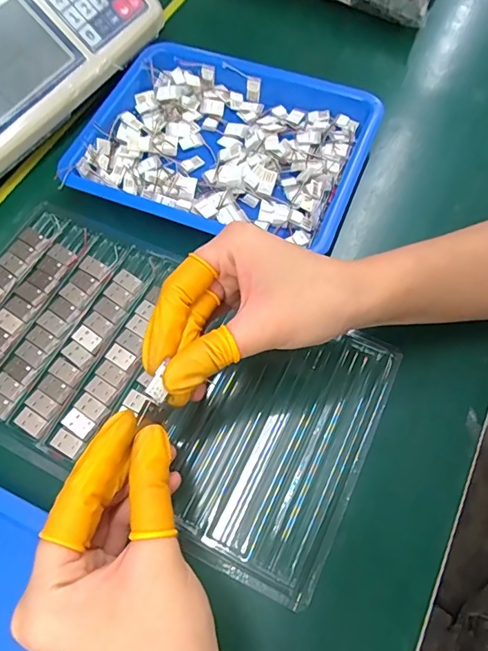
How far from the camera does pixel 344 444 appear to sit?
29.2 centimetres

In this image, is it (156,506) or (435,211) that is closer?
(156,506)

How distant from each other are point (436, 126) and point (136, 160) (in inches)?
10.11

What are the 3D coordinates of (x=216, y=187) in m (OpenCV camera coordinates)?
(-0.022, -0.108, 0.361)

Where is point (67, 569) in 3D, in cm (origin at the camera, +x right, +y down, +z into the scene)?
(-6.7, 9.3, 17.5)

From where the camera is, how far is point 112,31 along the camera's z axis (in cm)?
39.4

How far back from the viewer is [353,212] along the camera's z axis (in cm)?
35.7

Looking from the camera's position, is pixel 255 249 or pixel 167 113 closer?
pixel 255 249

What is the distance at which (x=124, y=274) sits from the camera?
1.081ft

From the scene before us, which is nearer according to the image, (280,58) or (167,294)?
(167,294)

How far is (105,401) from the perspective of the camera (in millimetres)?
291

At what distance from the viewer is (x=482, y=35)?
1.424 feet

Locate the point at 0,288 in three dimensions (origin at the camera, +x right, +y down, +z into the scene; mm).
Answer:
(-173, -26, 328)

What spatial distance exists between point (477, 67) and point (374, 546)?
1.363 feet

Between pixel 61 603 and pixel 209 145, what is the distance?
1.093 ft

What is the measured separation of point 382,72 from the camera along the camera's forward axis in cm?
46.6

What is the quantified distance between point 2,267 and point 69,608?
0.245 m

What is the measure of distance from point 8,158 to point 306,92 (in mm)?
245

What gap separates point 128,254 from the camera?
0.339 m

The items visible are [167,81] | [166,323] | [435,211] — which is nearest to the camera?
[166,323]

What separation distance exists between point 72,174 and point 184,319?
19.2cm

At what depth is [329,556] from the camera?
258mm

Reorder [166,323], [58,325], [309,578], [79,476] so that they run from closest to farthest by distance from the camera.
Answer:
[79,476] → [166,323] → [309,578] → [58,325]
